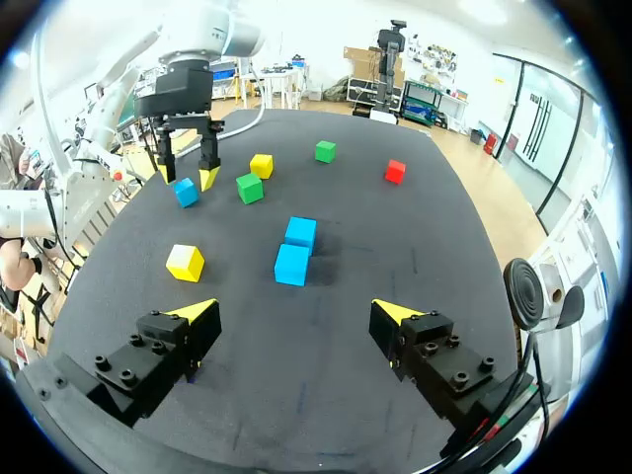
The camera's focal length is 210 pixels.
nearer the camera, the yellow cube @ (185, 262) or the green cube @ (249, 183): yellow cube
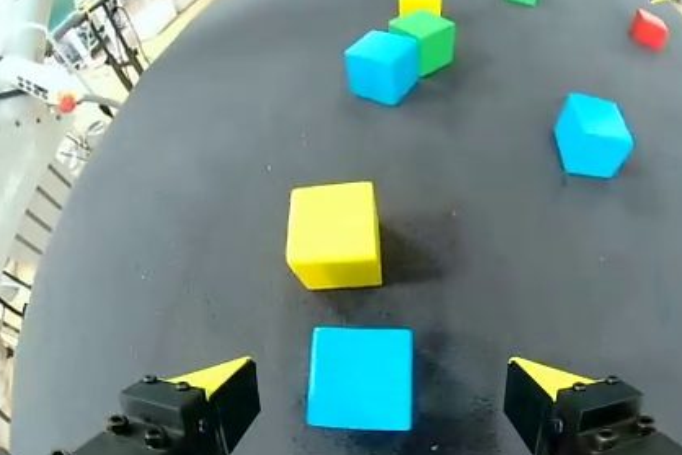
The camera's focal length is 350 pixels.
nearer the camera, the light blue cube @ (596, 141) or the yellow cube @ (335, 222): yellow cube
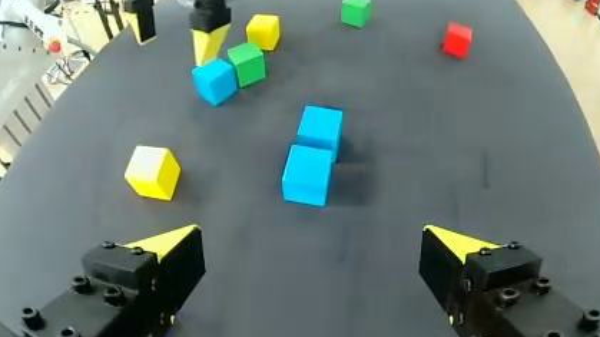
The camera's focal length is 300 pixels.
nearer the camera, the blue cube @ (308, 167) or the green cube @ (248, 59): blue cube
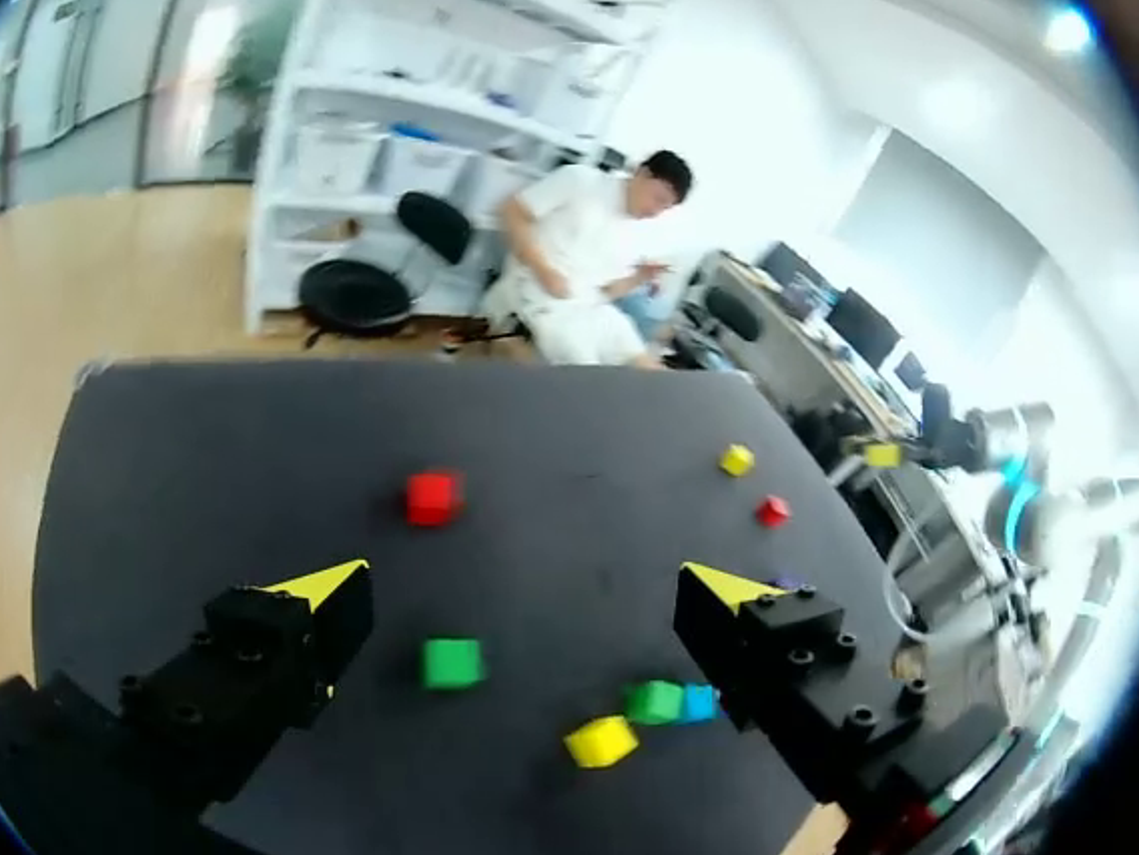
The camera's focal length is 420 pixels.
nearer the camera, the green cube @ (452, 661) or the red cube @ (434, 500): green cube
